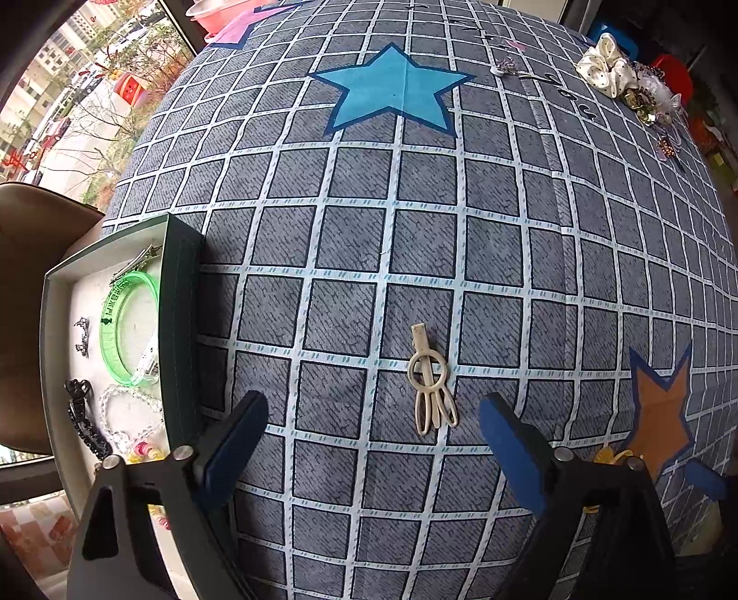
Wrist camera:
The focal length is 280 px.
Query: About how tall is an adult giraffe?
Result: About 4.5 to 5.5 metres
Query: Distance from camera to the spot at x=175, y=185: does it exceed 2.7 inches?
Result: Yes.
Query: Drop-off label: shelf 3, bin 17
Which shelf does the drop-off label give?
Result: The label gives shelf 3.
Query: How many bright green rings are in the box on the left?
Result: Just one
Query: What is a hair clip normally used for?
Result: Holding hair in place
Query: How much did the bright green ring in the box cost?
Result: I can't tell its price from the photo.
